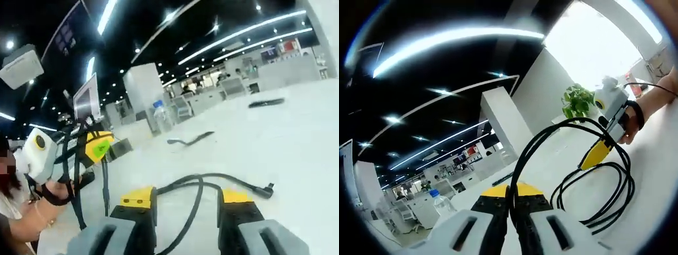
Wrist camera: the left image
- closer: the spot at pixel (82, 171) or the spot at pixel (210, 222): spot at pixel (210, 222)
- closer to camera (the spot at pixel (213, 69) vs the spot at pixel (178, 233)): spot at pixel (178, 233)
- the spot at pixel (190, 50) depth (from camera) (cm): 460.5
- deeper of the spot at pixel (142, 42) and the spot at pixel (102, 192): spot at pixel (142, 42)
- direct distance the spot at pixel (210, 222)–the spot at pixel (178, 233) (cm): 3.7
